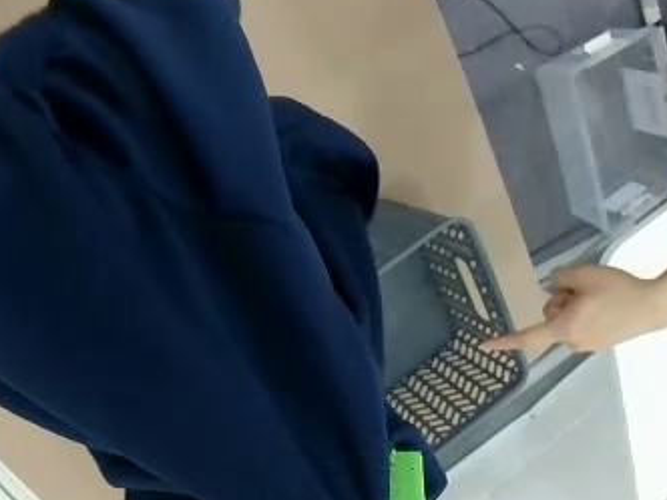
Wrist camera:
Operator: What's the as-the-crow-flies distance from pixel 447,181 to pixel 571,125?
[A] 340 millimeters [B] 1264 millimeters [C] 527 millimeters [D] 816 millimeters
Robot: [B] 1264 millimeters
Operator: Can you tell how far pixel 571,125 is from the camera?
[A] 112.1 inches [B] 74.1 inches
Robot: [B] 74.1 inches
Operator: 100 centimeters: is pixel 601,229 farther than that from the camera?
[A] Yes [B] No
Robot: [A] Yes
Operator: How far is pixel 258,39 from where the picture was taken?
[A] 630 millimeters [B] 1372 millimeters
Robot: [A] 630 millimeters
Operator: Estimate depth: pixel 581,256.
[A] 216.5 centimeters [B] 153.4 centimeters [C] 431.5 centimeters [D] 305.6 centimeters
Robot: [A] 216.5 centimeters
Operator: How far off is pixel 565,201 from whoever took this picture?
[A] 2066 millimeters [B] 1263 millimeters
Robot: [A] 2066 millimeters
